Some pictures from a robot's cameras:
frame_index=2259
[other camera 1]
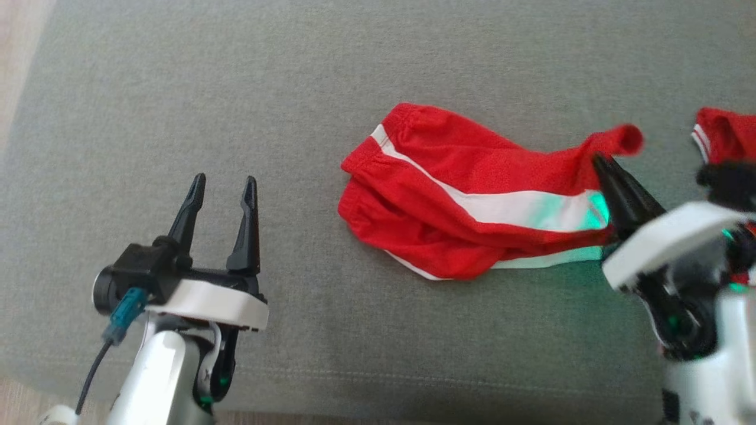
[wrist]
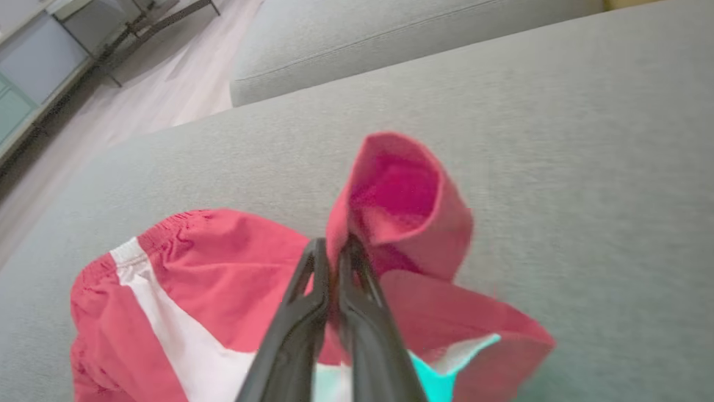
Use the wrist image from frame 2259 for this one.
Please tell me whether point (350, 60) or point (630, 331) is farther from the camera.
point (350, 60)

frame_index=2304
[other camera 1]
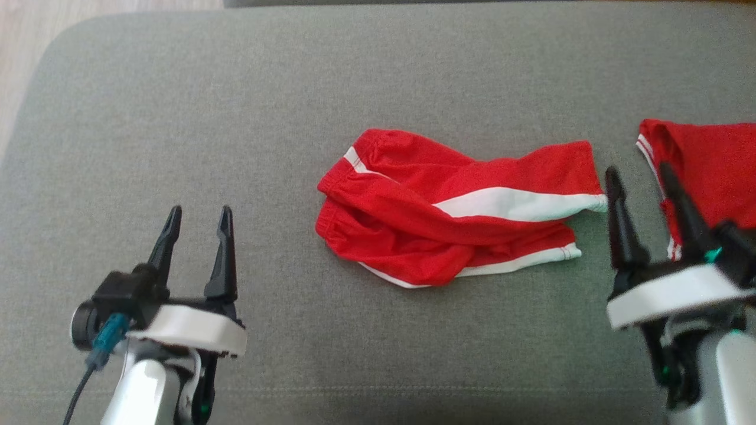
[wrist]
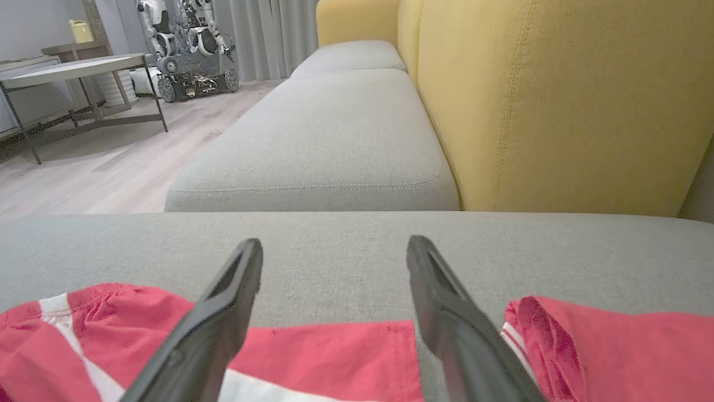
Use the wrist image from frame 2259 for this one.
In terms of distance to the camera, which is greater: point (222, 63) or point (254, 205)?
point (222, 63)

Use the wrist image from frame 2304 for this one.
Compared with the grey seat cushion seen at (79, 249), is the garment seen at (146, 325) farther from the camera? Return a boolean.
False

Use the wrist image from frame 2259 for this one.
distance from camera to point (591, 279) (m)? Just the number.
0.172

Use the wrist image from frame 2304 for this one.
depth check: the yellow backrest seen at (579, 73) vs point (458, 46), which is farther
point (458, 46)

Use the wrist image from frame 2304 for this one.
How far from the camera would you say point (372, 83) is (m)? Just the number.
1.242

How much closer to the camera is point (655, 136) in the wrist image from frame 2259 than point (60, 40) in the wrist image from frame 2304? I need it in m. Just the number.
2.449

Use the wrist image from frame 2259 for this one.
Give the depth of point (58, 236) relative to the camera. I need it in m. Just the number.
0.415

